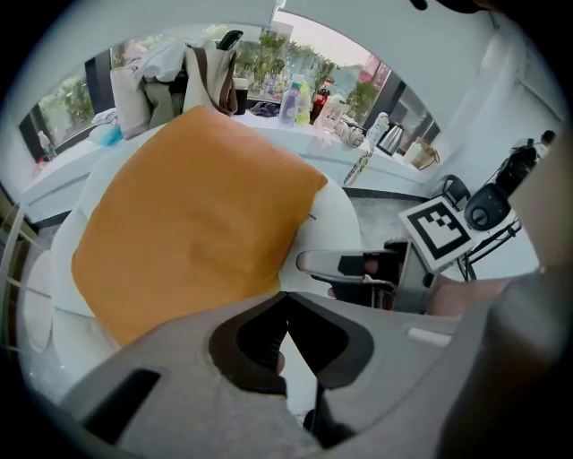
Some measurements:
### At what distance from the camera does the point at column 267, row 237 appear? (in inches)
8.0

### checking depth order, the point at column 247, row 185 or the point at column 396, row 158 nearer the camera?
point at column 247, row 185

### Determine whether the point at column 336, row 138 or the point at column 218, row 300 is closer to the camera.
point at column 218, row 300

